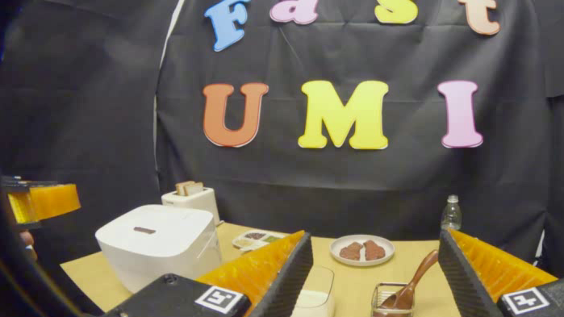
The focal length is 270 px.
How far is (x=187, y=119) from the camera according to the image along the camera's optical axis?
1.127m

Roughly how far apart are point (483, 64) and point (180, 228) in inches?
45.88

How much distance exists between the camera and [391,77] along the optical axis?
88.6 cm

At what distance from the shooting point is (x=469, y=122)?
75.2 centimetres

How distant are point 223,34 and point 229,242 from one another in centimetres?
98.8

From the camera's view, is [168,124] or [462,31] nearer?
[462,31]

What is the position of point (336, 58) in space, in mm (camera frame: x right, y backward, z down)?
(196, -948, -452)

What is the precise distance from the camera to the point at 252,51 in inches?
41.35

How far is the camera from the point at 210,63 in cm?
110.5

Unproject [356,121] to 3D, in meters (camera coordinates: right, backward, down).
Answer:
(0.278, -0.938, -0.159)

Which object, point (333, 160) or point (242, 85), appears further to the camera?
point (242, 85)

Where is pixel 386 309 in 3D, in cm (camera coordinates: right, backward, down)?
(14.4, -34.7, 29.8)

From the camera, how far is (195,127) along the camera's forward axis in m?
1.122

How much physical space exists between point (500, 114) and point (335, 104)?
0.670 m

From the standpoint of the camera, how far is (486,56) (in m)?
0.705

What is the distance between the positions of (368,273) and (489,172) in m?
0.644

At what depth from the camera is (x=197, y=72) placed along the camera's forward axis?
1120 millimetres

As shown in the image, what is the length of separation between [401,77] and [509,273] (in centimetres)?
97.3

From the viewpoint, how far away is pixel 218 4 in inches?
42.44

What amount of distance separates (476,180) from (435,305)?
623mm

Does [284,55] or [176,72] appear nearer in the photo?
[284,55]
